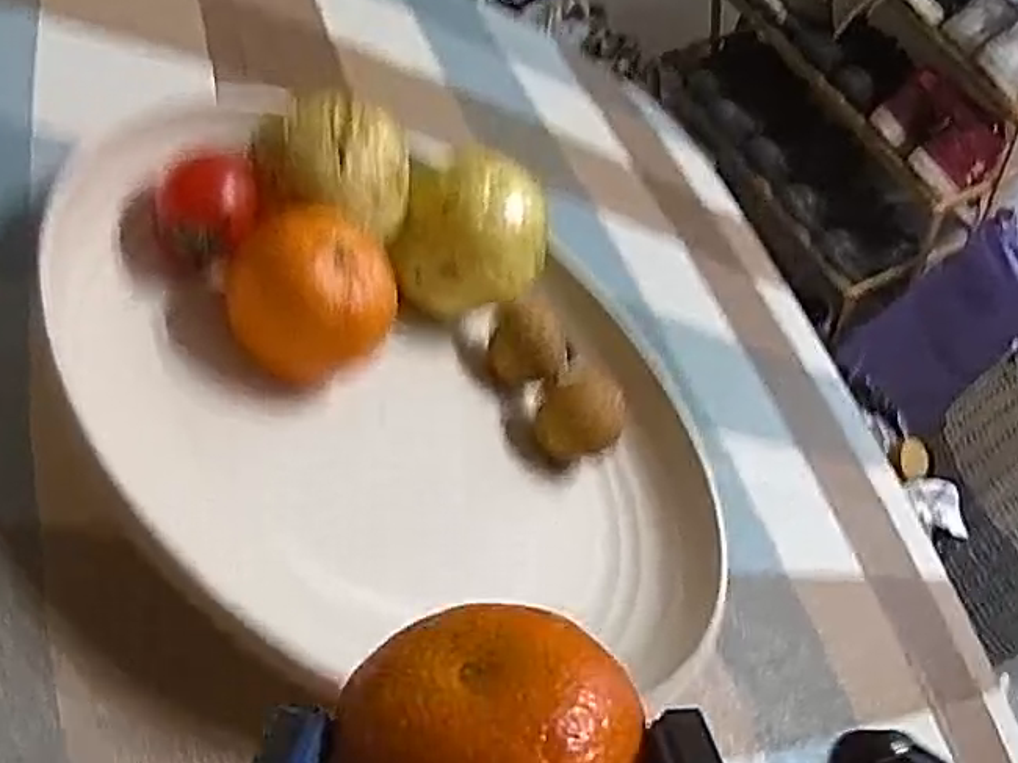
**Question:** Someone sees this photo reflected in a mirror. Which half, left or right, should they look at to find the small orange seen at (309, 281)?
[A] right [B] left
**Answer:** [A] right

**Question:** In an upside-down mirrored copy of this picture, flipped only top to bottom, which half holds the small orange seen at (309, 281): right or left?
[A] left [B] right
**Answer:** [A] left

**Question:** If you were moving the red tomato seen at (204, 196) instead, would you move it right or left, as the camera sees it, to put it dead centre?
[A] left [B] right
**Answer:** [B] right

